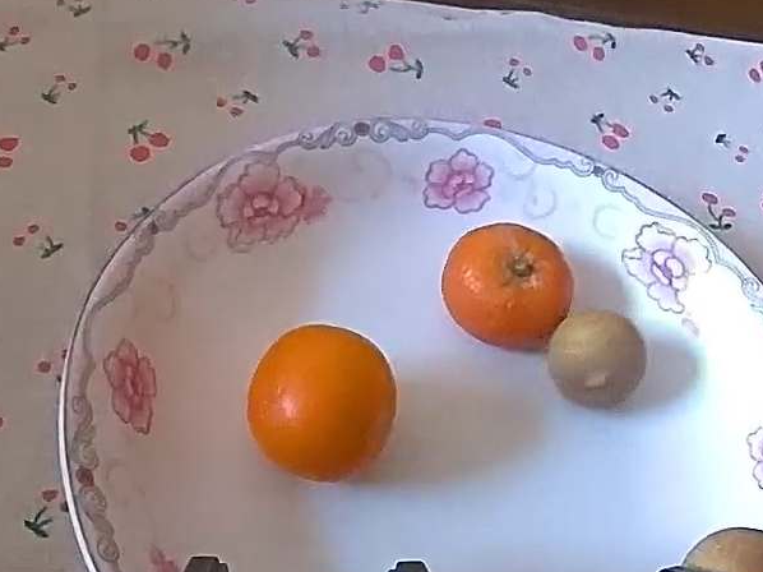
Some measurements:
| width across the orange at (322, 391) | 3.3 cm |
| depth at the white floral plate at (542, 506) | 22.9 cm |
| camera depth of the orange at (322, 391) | 20.8 cm |
